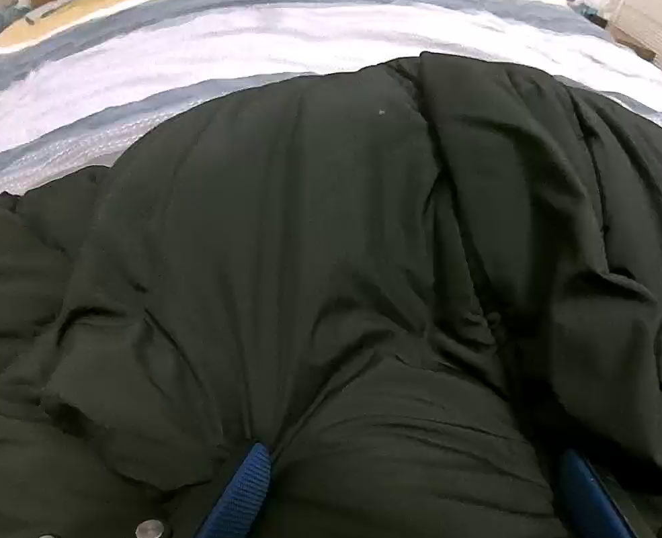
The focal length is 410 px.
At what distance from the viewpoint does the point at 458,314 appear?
0.125 m

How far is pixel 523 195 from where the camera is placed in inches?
4.81

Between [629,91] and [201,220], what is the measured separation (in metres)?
0.599

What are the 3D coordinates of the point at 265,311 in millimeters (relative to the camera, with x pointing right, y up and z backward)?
(-19, -12, -118)

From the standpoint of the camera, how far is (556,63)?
0.456m

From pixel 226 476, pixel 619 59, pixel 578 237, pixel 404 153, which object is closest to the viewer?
pixel 226 476

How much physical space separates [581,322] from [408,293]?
0.054 m

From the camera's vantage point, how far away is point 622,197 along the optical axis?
122 mm

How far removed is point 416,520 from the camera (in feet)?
0.261

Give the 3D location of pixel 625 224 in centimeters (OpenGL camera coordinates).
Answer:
(10.1, 2.0, -11.9)

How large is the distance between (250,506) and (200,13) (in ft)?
2.417

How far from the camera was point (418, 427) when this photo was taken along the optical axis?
0.331ft

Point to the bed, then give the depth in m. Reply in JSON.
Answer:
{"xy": [271, 31], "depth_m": 0.486}

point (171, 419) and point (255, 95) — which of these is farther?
point (255, 95)

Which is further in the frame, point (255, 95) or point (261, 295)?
point (255, 95)

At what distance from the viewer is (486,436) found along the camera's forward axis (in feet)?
0.323

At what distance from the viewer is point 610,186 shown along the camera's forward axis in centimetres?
12.3

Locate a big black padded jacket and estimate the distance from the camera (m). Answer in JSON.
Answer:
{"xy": [306, 246], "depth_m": 0.122}

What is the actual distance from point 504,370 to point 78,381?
0.420 ft
